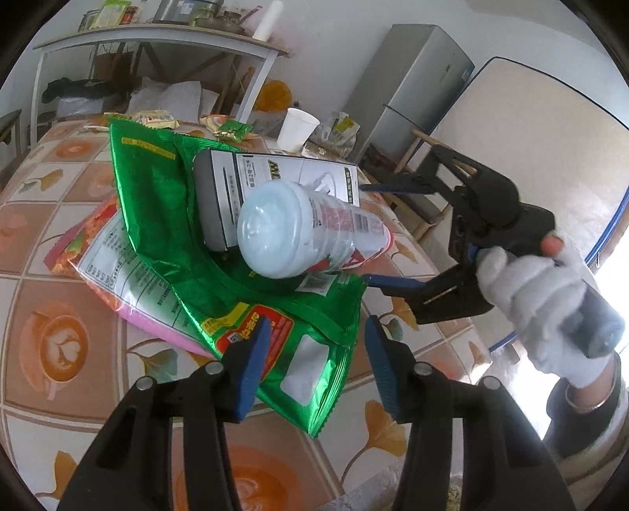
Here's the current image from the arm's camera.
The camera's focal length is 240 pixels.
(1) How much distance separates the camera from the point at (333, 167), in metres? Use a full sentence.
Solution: The camera sees the point at (333, 167) at a depth of 0.269 metres.
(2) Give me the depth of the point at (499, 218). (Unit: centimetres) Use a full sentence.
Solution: From the viewpoint of this photo, the point at (499, 218) is 14.3 centimetres away.
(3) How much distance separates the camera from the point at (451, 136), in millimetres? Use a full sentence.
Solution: Measured from the camera, the point at (451, 136) is 1386 millimetres away.
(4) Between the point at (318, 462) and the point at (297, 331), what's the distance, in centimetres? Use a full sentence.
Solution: The actual distance between the point at (318, 462) and the point at (297, 331) is close to 8.3 centimetres.
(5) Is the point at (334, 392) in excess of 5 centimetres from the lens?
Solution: Yep.
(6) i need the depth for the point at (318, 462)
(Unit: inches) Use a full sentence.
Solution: Relative to the camera, the point at (318, 462) sits at a depth of 4.1 inches.
